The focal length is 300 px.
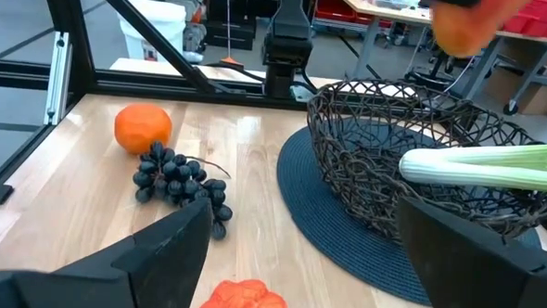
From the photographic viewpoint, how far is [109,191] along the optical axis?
0.364 meters

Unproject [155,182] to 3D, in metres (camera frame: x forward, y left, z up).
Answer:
(0.362, 0.143, -0.034)

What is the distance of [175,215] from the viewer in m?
0.087

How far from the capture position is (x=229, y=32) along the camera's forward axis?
10.391ft

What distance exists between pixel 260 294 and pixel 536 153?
1.096 feet

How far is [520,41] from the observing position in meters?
2.649

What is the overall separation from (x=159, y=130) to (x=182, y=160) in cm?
5.8

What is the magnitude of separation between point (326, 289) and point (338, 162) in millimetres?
130

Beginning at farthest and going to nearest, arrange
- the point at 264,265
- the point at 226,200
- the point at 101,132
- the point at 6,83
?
1. the point at 6,83
2. the point at 101,132
3. the point at 226,200
4. the point at 264,265

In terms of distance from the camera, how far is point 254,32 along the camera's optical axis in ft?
10.806

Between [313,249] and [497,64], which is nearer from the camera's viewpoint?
[313,249]

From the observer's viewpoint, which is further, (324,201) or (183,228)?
(324,201)

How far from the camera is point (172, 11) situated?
192.0 centimetres

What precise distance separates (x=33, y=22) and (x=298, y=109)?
348.6cm

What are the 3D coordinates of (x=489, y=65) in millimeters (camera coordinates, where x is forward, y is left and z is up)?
(2669, -1945, 795)

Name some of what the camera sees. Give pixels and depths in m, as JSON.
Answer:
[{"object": "dark round mat", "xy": [320, 211], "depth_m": 0.383}]

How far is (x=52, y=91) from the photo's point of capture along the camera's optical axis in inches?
18.14

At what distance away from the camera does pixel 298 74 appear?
26.26 inches
